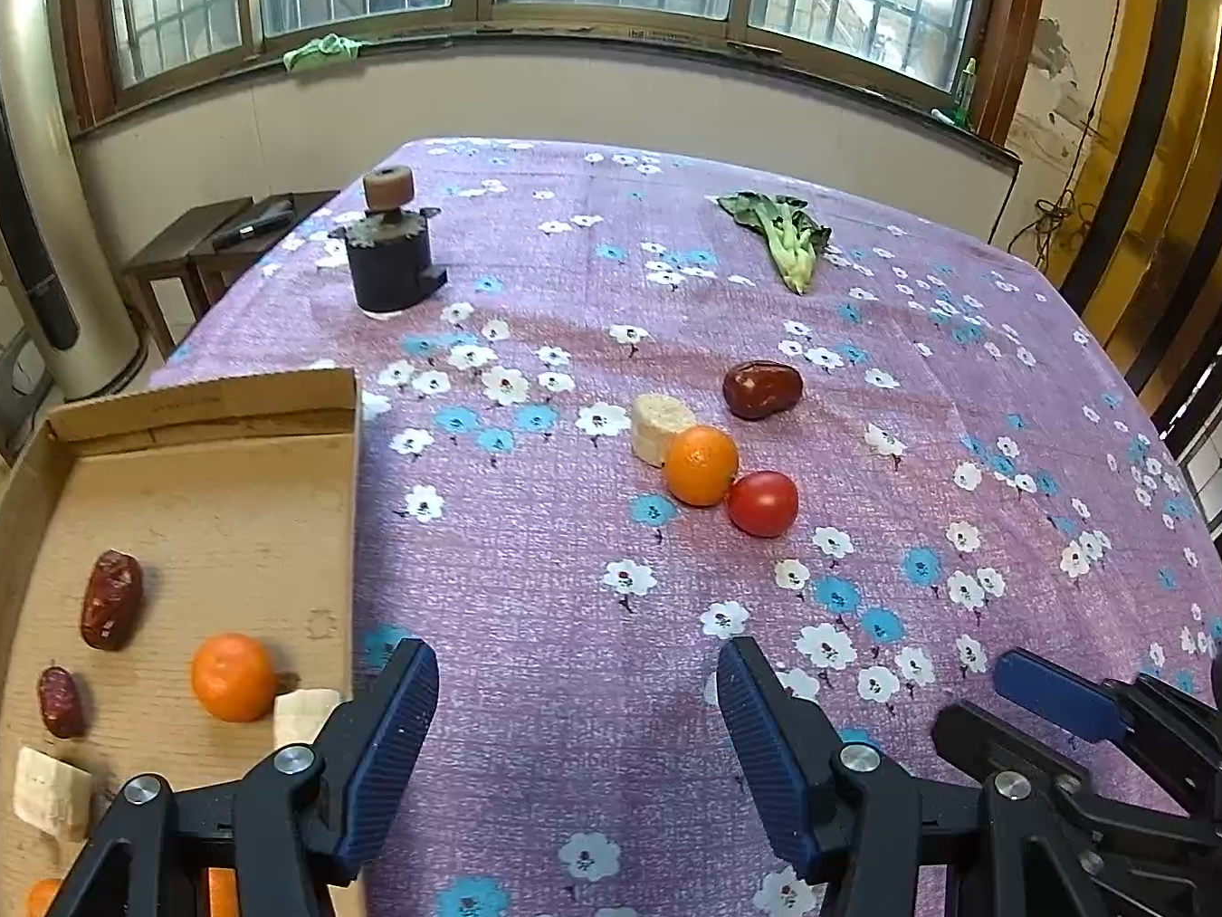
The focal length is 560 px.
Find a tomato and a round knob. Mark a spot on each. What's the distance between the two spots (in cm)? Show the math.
Tomato: at (763, 503), depth ≈ 23.6 cm
Round knob: at (390, 188), depth ≈ 30.0 cm
Offset across the image ≈ 28.3 cm
Depth offset = 30.0 - 23.6 = 6.4 cm
Straight-line distance = √(offset across the image² + depth offset²) = √(28.3² + 6.4²) = 29.0 cm
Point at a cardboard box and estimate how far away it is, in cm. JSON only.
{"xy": [243, 508], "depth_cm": 23.3}
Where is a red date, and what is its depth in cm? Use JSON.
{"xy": [763, 388], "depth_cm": 27.9}
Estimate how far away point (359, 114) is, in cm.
105.9
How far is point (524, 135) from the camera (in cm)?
110.2
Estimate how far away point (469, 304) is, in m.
0.344
